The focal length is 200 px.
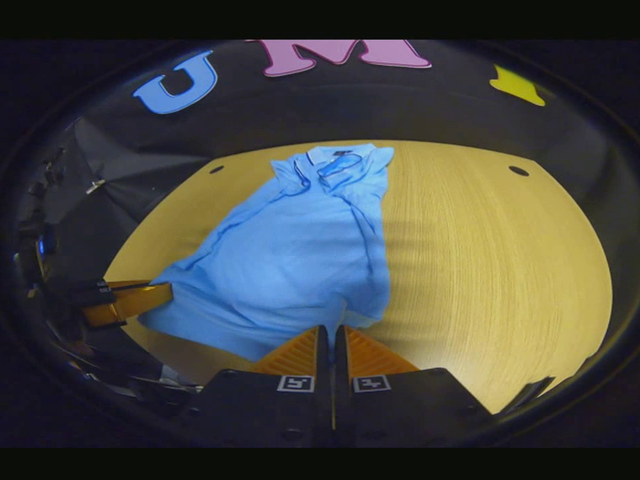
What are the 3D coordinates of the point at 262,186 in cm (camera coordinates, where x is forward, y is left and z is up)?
(42.9, 13.1, 13.9)

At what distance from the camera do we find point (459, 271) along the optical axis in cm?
19.9

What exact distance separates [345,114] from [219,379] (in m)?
0.612

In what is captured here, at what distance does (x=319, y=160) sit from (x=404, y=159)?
0.203 m

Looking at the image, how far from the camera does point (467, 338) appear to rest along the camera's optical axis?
0.464 feet

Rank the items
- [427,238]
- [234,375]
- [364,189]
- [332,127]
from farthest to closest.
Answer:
1. [332,127]
2. [364,189]
3. [427,238]
4. [234,375]

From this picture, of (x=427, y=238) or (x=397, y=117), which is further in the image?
(x=397, y=117)

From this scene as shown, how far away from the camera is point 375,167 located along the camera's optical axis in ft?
1.233

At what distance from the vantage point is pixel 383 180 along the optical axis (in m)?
0.346

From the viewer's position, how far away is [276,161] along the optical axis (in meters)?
0.523

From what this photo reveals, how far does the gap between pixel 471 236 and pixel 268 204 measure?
1.149ft

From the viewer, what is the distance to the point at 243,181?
49.0 centimetres

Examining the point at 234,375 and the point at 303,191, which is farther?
the point at 303,191

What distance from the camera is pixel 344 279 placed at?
232mm

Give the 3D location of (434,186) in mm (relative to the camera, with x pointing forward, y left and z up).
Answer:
(314, -208, 118)

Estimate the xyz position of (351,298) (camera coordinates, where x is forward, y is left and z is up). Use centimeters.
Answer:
(21.3, -3.5, -7.3)

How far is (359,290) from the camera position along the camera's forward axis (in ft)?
0.714

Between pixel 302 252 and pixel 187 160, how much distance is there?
0.838m

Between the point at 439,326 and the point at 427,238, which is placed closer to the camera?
the point at 439,326

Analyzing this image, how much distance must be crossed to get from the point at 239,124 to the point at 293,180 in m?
0.394

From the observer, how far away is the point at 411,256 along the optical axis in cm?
23.2

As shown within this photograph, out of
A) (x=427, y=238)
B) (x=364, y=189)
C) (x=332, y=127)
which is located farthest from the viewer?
(x=332, y=127)

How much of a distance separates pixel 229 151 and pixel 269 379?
85.4cm
